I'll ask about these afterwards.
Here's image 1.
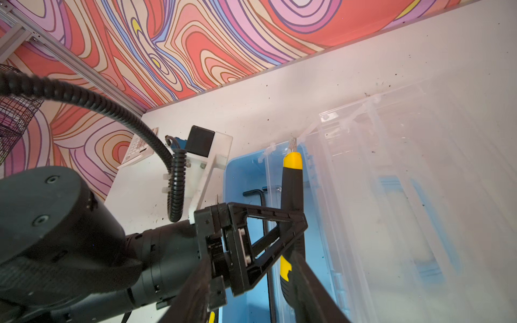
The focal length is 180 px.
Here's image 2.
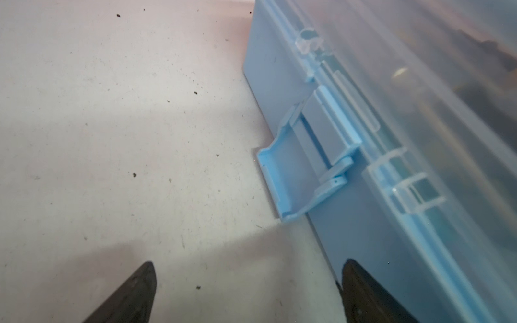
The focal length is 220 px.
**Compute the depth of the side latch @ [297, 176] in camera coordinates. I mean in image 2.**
13.4 cm

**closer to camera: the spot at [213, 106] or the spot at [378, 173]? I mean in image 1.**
the spot at [378, 173]

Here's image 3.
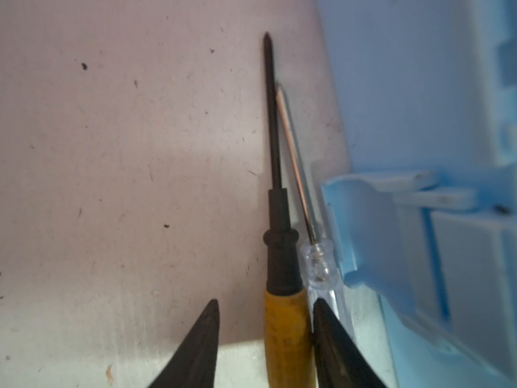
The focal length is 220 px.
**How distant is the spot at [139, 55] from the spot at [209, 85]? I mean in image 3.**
3.1 cm

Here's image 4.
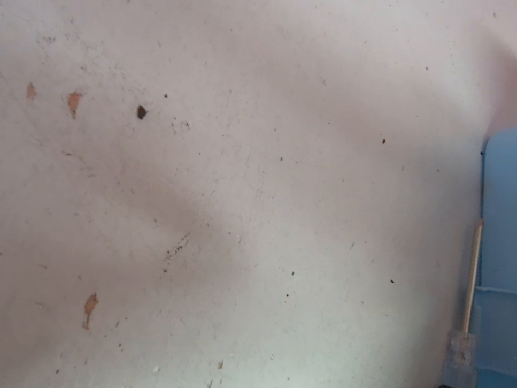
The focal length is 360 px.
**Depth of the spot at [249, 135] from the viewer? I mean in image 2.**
17.0 cm

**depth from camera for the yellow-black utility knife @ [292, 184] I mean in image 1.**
20.0 cm

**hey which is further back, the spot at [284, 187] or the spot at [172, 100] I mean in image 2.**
the spot at [172, 100]

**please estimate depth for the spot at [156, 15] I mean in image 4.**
13.5 cm

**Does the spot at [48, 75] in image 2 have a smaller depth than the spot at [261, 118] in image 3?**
no

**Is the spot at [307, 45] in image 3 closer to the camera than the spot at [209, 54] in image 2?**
yes

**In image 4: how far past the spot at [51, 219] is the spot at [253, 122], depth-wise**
4.9 cm

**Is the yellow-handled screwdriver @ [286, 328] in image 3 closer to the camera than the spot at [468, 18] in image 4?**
yes

